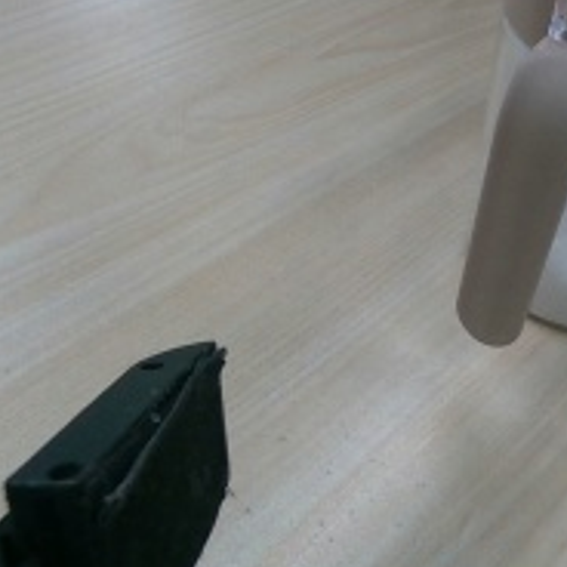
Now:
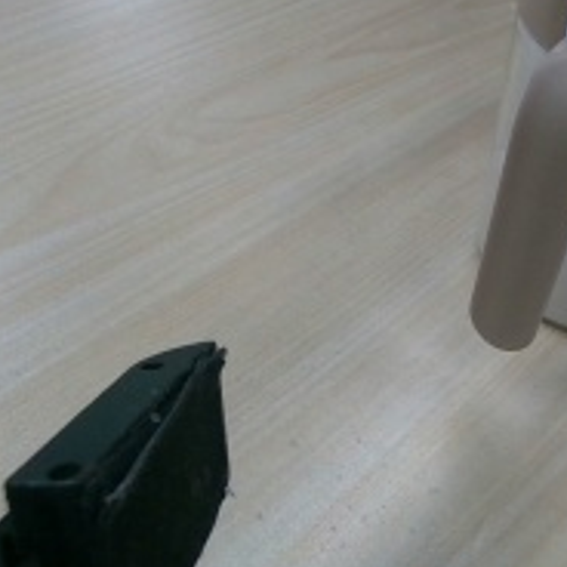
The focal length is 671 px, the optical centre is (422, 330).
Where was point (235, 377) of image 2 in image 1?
[227, 375]
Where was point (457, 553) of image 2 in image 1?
[444, 547]
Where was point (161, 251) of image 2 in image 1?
[151, 249]
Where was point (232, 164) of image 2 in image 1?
[223, 163]
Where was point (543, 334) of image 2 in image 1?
[531, 330]
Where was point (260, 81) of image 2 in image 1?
[251, 80]
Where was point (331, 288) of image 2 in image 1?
[320, 285]
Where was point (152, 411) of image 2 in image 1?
on the gripper
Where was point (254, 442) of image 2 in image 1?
[243, 438]
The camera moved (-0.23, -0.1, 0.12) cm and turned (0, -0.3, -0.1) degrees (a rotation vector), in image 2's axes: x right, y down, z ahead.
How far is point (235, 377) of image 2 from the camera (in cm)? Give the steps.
In image 1: (227, 375)
Lens distortion: small
With the camera's turn undone = (227, 375) rotated by (0, 0.3, 0.1) degrees = (231, 375)
Parallax in x = 231 - 235 = -4 px, too small to triangulate
Estimated depth ≈ 17.7 cm
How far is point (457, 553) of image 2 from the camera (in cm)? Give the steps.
In image 1: (444, 547)
Lens distortion: small
With the camera's turn undone = (444, 547) rotated by (0, 0.3, 0.1) degrees = (447, 547)
Parallax in x = 447 - 457 = -10 px
Pixels from centre = 447 - 422 = 25 px
Depth = (focal length * move right - pixels from centre * move ahead) / parallax = (671 * (-0.23) - 25 * 0.12) / (-10) = (-154.33 - 3) / (-10) = -157.33 / (-10) = 15.7 cm
